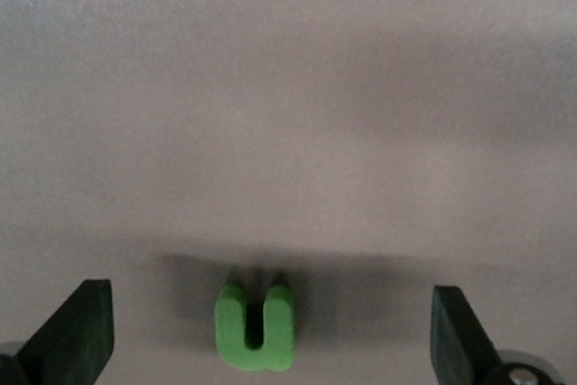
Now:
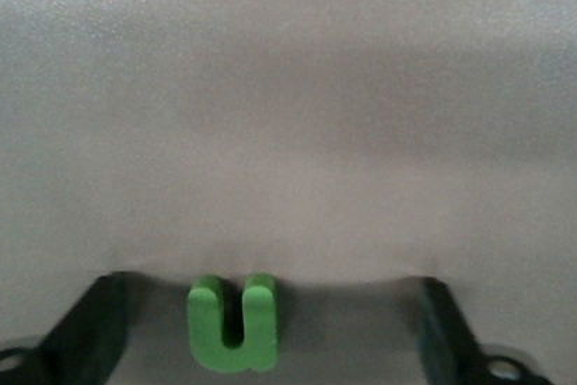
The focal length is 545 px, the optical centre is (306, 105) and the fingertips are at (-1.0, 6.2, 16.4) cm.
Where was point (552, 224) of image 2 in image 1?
[564, 215]
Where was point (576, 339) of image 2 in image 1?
out of view
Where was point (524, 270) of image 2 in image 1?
[535, 263]
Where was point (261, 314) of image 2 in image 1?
[280, 323]
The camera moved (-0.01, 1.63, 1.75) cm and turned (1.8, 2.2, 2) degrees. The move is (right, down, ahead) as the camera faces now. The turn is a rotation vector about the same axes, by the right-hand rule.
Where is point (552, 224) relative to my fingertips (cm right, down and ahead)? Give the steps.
Match in image 1: (564, 215)
Lens distortion: small
Without the rotation = (564, 215) rotated by (-1.8, -2.2, -2) degrees = (544, 222)
Parallax in x = 544 - 552 = -8 px, too small to triangulate
Depth by eye ≈ 14.4 cm
Right of the camera = (x - centre x) · depth / focal length = (552 - 306) · 14.4 / 545 = 6.5 cm
Down from the camera = (y - centre y) · depth / focal length = (224 - 105) · 14.4 / 545 = 3.1 cm
From the fingertips = (right, down, depth) - fingertips = (6.5, 3.1, 14.4) - (-1.0, 6.2, 16.4) = (7.5, -3.1, -2.0) cm
Between the fingers? no
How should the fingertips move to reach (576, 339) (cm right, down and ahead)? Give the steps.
Match in image 1: out of view, so can't triangulate
Depth by eye ≈ 14.9 cm
Right of the camera ≈ 7.5 cm
Down from the camera ≈ 6.5 cm
From the fingertips = (right, down, depth) - fingertips = (7.5, 6.5, 14.9) - (-1.0, 6.2, 16.4) = (8.5, 0.3, -1.5) cm
Between the fingers? no
